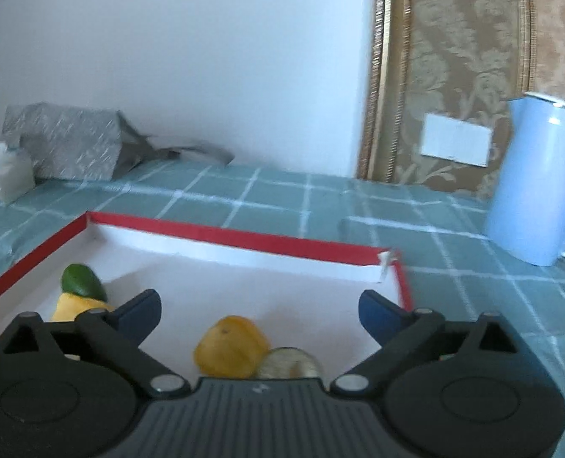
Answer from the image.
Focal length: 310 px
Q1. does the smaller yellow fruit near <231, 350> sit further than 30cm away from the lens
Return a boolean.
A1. False

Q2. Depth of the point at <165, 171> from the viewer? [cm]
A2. 52.3

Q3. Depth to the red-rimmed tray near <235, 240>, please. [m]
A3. 0.292

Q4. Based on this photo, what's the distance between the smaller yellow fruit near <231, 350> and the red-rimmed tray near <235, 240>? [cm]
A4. 12.8

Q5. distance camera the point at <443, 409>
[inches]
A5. 1.8

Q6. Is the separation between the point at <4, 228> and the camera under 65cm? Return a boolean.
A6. True

